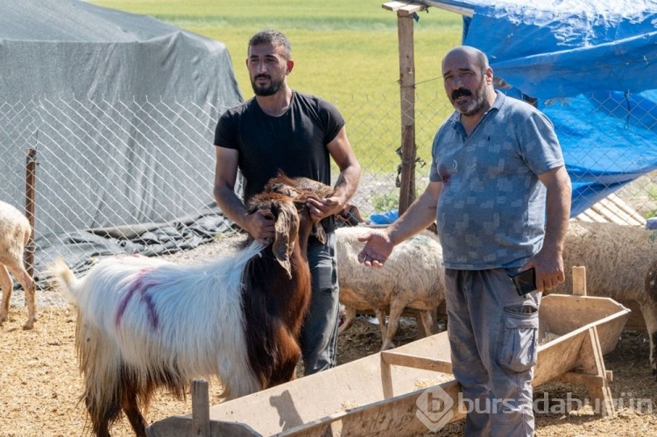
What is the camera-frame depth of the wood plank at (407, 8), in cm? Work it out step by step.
Edges: (382, 4), (423, 10)
Actual span across the view ≈ 35.8 cm
Apparent span = √((423 - 382)² + (10 - 4)²) = 41 px
Focal length ≈ 900 px
Depth = focal length × actual span / apparent span = 900 × 35.8 / 41 = 785.9 cm
